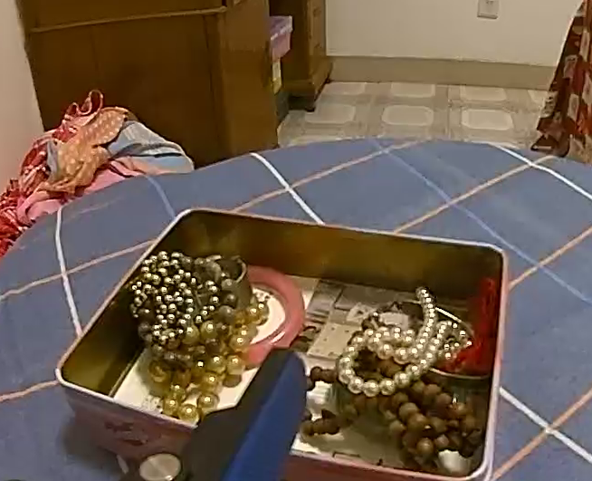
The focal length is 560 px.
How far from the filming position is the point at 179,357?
0.275m

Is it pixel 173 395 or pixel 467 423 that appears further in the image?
pixel 173 395

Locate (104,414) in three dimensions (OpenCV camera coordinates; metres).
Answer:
(-0.091, 0.078, 0.236)

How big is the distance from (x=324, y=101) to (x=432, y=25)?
56.5 cm

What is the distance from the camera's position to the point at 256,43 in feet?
4.548

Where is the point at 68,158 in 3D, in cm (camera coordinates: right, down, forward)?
(-50.2, -16.6, 112.4)

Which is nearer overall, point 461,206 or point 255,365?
point 255,365

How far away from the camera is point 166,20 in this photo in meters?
1.173

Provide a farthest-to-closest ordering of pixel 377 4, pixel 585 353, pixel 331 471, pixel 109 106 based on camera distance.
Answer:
1. pixel 377 4
2. pixel 109 106
3. pixel 585 353
4. pixel 331 471

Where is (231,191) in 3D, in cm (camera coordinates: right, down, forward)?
(-5.2, -3.8, 43.9)

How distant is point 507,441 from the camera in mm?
239

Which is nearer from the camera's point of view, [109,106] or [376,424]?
[376,424]

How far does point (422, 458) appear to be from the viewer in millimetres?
208

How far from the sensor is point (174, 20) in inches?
45.95

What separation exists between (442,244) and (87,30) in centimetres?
122.3

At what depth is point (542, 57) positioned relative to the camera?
2114mm

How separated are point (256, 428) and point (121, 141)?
125.0 centimetres

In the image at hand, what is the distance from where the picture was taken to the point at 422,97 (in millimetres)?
2160

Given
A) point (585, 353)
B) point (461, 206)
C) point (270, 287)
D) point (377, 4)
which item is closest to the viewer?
point (585, 353)

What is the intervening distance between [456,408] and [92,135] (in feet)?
3.770

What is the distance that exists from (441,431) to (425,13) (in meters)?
2.236

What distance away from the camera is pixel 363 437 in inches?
9.88

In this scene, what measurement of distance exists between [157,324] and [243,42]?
1.139 m
